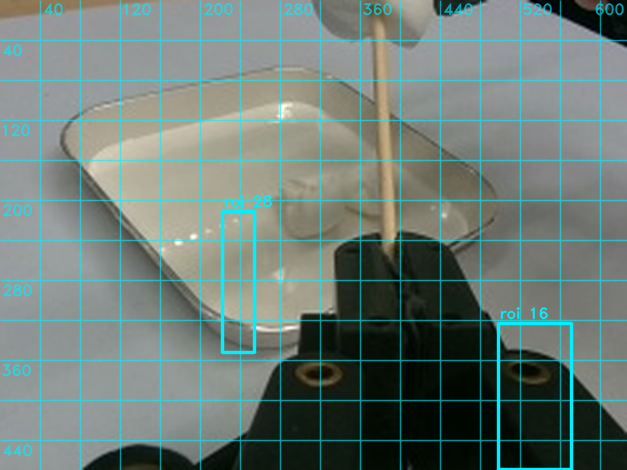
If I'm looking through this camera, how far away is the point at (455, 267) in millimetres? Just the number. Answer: 93
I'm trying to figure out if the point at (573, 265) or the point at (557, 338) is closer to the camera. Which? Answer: point at (557, 338)
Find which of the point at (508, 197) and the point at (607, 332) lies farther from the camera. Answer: point at (508, 197)
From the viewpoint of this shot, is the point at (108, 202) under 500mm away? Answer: Yep
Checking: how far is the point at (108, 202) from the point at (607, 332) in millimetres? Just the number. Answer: 203
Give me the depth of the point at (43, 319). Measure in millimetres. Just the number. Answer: 192
